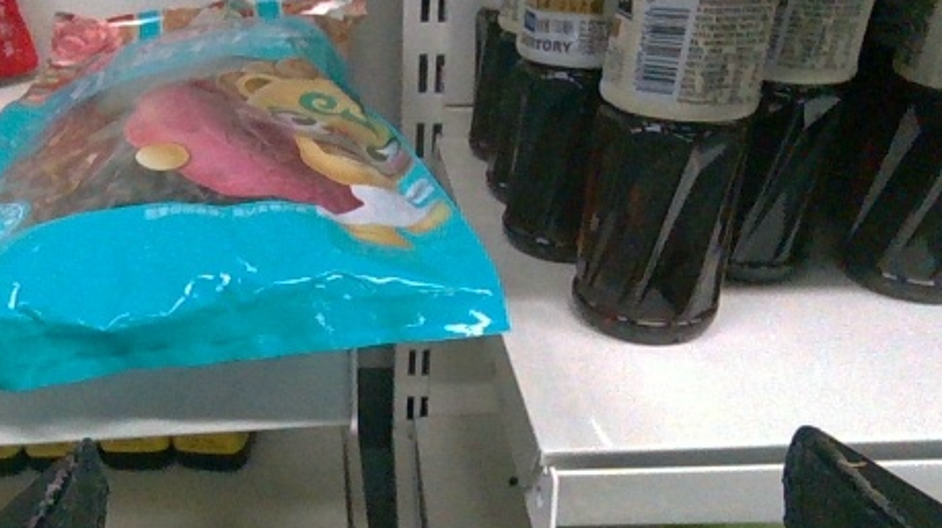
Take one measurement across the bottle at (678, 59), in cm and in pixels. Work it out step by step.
Physical span ≈ 5.6 cm
Endpoints: (610, 46), (762, 76)
Span in pixels = √((762 - 610)² + (76 - 46)²) = 155 px
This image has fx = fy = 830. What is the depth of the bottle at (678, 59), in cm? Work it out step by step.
Depth = focal length · physical span / span in pixels = 830 · 5.6 / 155 = 30.0 cm
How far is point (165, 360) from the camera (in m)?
0.245
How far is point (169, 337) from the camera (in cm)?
24.4
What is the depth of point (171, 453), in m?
0.683
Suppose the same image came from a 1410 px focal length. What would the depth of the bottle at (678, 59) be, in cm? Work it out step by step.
Depth = focal length · physical span / span in pixels = 1410 · 5.6 / 155 = 50.9 cm
